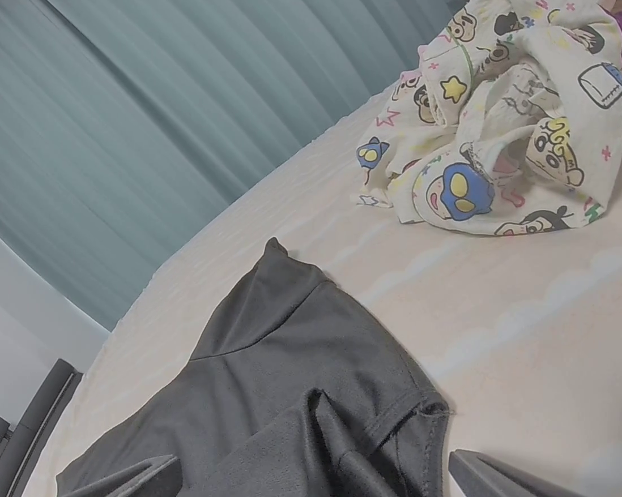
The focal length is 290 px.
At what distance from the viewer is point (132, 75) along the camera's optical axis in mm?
1290

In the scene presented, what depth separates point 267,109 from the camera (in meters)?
1.423

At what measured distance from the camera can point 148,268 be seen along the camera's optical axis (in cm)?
188.5

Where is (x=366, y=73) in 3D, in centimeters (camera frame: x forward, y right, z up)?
(136.5, 26.7, 86.1)

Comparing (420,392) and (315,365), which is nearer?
(420,392)

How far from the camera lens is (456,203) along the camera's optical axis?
0.176m

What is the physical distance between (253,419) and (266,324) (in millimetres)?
89

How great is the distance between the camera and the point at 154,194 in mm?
1607

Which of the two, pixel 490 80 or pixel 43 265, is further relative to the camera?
pixel 43 265

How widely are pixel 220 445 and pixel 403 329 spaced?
0.493 feet

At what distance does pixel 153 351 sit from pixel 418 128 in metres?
0.502

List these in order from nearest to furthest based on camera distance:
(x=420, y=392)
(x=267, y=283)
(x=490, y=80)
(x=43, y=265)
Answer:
(x=420, y=392), (x=490, y=80), (x=267, y=283), (x=43, y=265)

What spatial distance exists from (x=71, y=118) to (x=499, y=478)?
209.0cm

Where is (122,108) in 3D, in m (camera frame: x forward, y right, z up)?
(1.364, -0.975, 0.784)

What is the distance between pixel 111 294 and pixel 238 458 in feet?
7.878

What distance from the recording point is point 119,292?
6.527 feet

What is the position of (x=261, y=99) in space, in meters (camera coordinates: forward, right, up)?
(1.400, -0.233, 0.735)

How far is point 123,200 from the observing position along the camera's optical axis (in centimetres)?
162.7

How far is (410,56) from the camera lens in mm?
1328

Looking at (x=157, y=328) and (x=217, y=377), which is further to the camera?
(x=157, y=328)

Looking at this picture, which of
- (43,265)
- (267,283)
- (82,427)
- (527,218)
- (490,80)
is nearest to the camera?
(527,218)

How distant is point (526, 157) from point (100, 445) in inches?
21.19

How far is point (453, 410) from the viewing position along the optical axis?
0.107 meters
